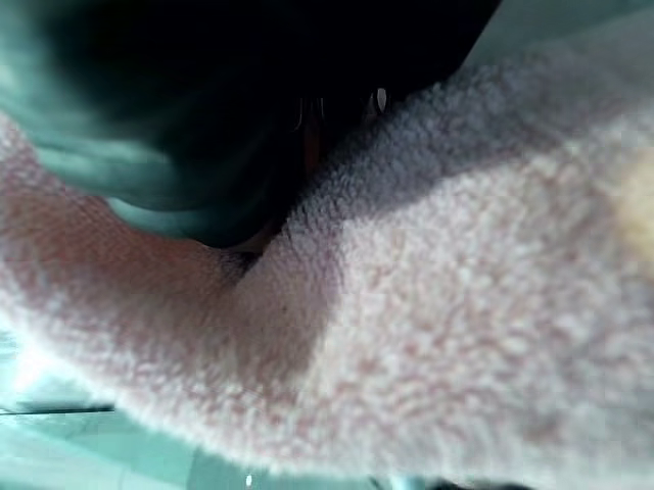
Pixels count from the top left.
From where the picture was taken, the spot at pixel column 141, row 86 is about 5.9 cm away.
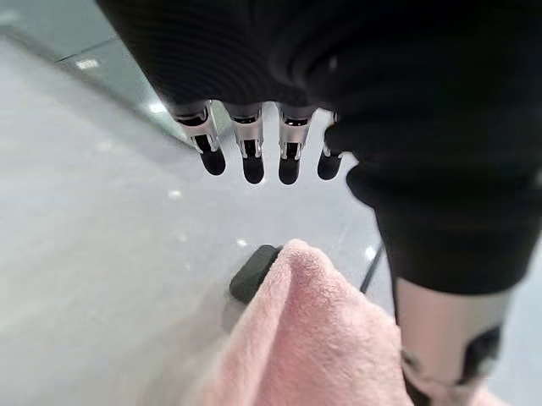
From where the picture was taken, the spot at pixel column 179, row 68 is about 7.3 cm away.
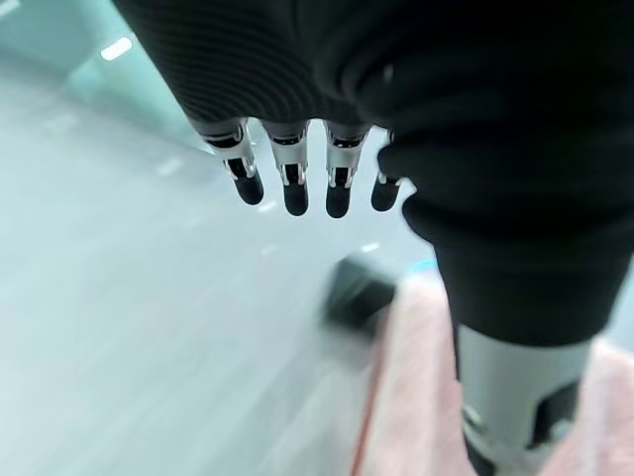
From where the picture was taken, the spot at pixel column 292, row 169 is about 15.6 cm away.
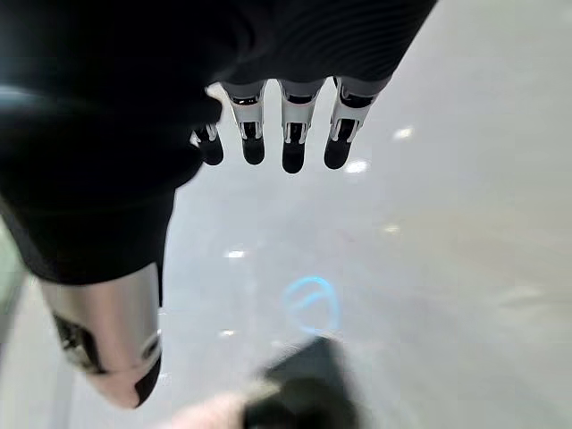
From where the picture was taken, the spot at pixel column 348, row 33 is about 6.7 cm away.
